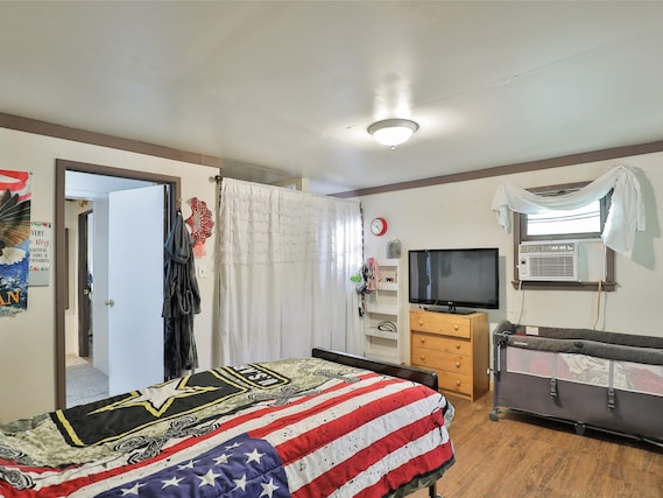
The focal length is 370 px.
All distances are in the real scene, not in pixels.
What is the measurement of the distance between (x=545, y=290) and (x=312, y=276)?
2.38 metres

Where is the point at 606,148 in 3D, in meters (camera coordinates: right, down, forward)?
(2.41, -0.88, 3.36)

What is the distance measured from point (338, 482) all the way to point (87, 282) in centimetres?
528

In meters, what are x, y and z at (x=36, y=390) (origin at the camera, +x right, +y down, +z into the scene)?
(-1.95, 0.93, 2.40)

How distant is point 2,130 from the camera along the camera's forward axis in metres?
2.28

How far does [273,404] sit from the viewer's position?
1.78m

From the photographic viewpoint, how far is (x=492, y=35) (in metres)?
1.64

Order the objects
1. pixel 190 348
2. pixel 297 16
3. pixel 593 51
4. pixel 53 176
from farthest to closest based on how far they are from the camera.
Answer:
pixel 190 348 > pixel 53 176 > pixel 593 51 > pixel 297 16

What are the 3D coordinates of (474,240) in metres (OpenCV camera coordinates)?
(1.58, -0.09, 4.17)

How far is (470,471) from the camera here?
2489 mm

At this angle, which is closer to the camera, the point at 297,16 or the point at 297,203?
the point at 297,16

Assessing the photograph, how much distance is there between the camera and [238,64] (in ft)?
5.98

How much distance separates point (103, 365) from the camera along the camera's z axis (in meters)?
4.77

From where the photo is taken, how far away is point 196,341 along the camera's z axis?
3.26 metres

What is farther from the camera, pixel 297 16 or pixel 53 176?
pixel 53 176

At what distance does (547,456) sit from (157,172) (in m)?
3.68

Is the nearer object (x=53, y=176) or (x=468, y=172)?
(x=53, y=176)

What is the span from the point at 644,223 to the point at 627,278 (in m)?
0.49

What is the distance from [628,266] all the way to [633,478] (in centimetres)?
169

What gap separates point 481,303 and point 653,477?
1754 millimetres

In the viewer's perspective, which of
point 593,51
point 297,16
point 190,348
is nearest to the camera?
point 297,16

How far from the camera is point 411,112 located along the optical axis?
2.48 meters

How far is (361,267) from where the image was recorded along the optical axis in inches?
196
